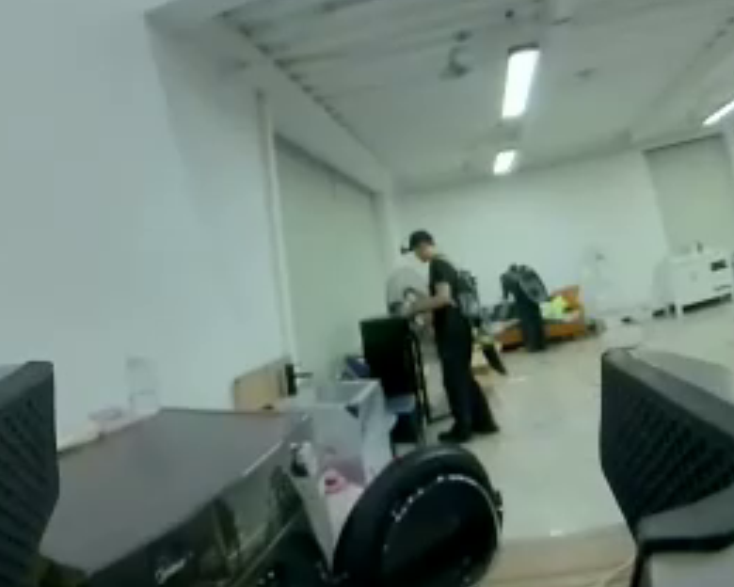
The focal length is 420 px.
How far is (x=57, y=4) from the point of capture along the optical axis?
1027 mm

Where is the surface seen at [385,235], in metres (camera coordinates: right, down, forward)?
(0.263, -0.797, 5.995)

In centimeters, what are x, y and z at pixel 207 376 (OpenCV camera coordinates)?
(-68.8, 38.7, 186.7)

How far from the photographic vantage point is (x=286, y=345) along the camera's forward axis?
2.61 metres

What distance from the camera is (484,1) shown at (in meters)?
2.09

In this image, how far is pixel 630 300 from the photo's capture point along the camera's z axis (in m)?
5.74

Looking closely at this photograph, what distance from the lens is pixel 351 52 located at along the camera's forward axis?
255.1cm

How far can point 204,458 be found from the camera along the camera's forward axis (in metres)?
0.71

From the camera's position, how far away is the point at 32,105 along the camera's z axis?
3.308 ft

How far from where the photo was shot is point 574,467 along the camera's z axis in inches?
103.93

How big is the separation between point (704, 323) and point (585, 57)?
384.4 cm

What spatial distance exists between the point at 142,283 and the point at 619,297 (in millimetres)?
6128

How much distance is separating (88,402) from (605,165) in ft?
21.98

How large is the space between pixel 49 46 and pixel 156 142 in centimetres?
61.0

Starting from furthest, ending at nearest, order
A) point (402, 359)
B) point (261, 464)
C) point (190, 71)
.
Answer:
point (402, 359) → point (190, 71) → point (261, 464)

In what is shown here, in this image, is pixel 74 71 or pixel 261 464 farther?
pixel 74 71

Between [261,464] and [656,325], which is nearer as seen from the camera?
[261,464]

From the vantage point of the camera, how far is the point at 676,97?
3983 mm

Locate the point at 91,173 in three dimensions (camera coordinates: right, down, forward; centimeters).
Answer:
(-95.4, -36.7, 126.9)

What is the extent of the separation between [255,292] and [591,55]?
10.453 feet

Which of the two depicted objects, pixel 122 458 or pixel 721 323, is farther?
pixel 721 323

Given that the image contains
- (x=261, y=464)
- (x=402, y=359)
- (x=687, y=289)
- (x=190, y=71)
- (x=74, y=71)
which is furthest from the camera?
(x=687, y=289)

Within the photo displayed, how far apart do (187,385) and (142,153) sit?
967 mm
